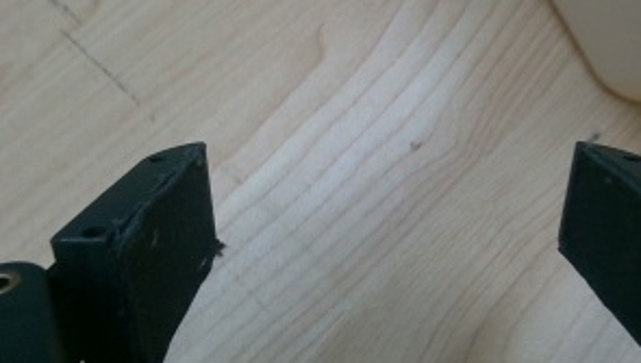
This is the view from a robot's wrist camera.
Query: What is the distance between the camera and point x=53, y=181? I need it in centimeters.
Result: It's roughly 18.3 cm from the lens.
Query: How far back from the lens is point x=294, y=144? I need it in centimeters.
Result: About 17.1 cm from the camera.
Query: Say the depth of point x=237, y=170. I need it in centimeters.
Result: Looks like 17.0 cm.
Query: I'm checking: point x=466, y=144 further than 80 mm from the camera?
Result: Yes
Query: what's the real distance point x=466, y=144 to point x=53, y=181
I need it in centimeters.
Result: Estimated: 15.1 cm.
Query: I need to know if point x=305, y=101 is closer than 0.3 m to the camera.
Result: Yes
